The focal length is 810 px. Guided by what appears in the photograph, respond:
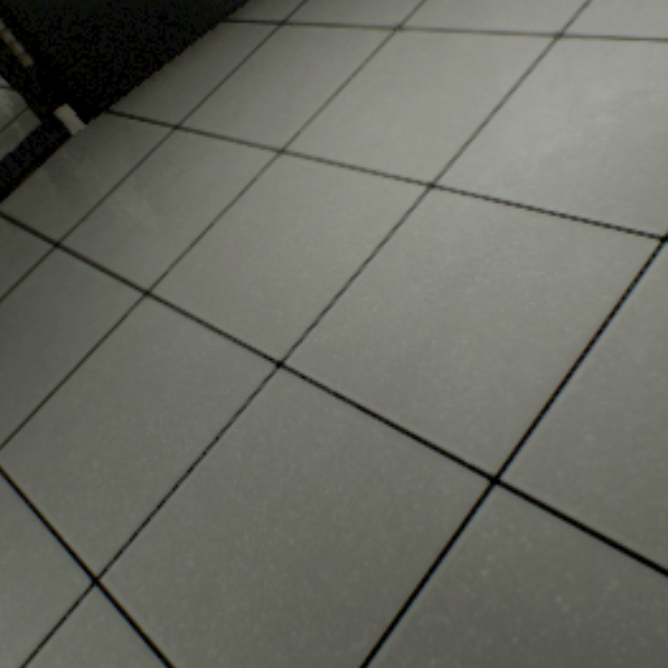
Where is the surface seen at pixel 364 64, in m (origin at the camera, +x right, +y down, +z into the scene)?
(0.08, -0.73, 2.13)

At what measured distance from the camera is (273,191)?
6.36ft

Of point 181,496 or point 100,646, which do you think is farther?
point 181,496

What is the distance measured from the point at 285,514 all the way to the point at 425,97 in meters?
1.07

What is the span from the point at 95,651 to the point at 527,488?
2.41 feet

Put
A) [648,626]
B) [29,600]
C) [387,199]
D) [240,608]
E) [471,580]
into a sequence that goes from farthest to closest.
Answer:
[387,199] > [29,600] > [240,608] > [471,580] > [648,626]

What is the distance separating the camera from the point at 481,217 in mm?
1581

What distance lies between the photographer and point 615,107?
161 centimetres

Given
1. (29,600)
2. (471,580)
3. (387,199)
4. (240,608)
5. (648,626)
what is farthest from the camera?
(387,199)

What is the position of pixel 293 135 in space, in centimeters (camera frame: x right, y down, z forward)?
(-11, -52, 206)

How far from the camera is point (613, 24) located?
70.2 inches

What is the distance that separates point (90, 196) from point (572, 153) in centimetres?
140

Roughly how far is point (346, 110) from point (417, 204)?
0.48m

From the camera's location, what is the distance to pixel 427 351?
1.43m

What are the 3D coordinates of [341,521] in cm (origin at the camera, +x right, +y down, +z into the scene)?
(1, 29, 129)

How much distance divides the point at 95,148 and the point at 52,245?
17.4 inches

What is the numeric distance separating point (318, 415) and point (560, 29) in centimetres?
109

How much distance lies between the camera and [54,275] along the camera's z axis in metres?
2.13

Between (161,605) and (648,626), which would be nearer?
(648,626)

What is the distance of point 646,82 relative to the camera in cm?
162

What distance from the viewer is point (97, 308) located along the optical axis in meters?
1.94

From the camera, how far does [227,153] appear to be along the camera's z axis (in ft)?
7.04
